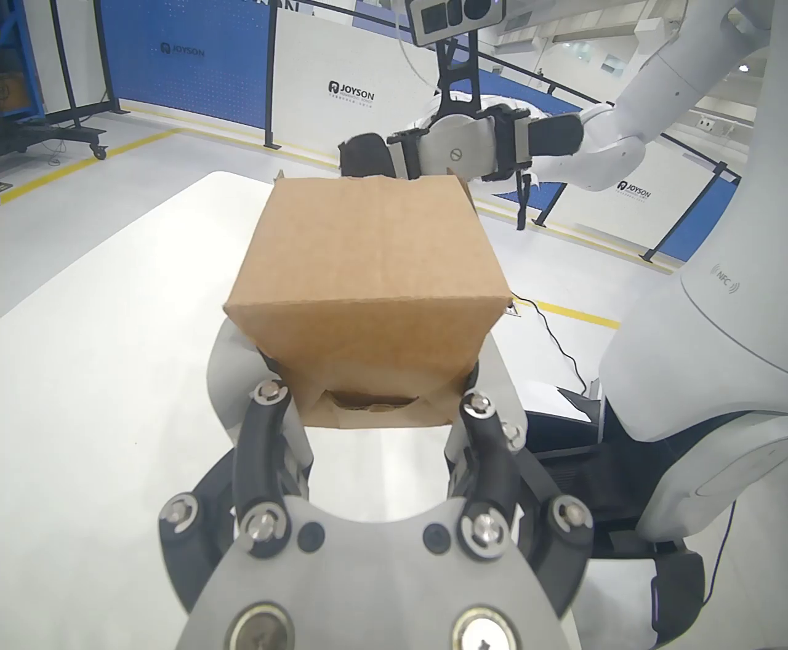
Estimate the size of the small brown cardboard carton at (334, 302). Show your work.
Physical size ≈ 7.4 cm
Opposite edges: (225, 305), (509, 299)
Size in the image = √((509 − 225)² + (305 − 299)²) = 284 px
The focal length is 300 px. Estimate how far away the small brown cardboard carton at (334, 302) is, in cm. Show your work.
Distance from the camera = focal length × physical size ÷ size in the image = 300 × 7.4 ÷ 284 = 7.8 cm
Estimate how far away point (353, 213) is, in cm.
9.9
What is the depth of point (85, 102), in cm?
232.1
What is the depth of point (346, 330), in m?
0.083
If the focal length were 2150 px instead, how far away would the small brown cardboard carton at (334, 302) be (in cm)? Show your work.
Distance from the camera = focal length × physical size ÷ size in the image = 2150 × 7.4 ÷ 284 = 56.0 cm
